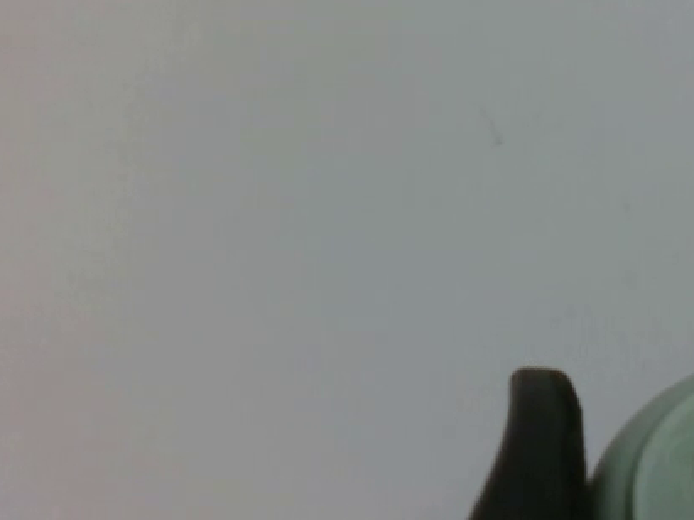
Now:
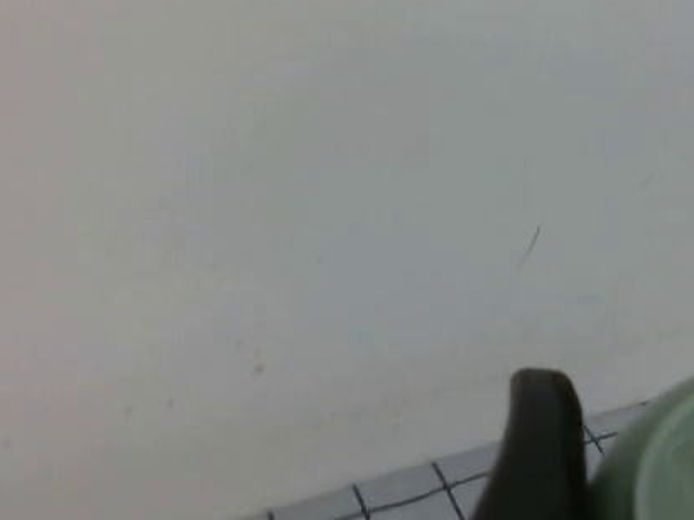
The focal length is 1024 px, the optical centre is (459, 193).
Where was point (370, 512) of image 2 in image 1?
out of view
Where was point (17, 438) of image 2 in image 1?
out of view
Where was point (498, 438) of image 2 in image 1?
on the gripper
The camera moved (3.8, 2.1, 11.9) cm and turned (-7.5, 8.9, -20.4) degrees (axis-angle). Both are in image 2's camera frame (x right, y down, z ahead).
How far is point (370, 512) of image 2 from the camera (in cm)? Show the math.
Match in image 1: out of view, so can't triangulate
Estimated depth ≈ 59.5 cm
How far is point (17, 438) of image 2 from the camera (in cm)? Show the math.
Match in image 1: out of view, so can't triangulate
Estimated depth ≈ 49.0 cm
